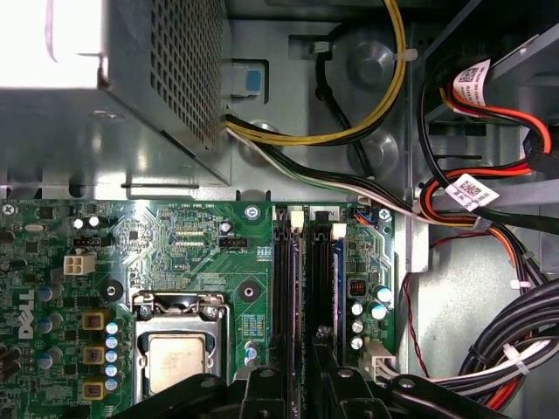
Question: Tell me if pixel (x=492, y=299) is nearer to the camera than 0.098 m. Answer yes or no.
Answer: No

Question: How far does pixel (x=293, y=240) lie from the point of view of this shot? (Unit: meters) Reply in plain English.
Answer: 0.178 m from the camera.

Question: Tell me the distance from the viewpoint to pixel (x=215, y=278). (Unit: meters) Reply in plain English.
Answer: About 0.190 m.

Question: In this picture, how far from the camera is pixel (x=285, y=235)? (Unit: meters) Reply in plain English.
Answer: Approximately 0.181 m.

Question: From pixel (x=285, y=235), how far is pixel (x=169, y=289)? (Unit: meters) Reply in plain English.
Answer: Somewhere around 0.071 m.

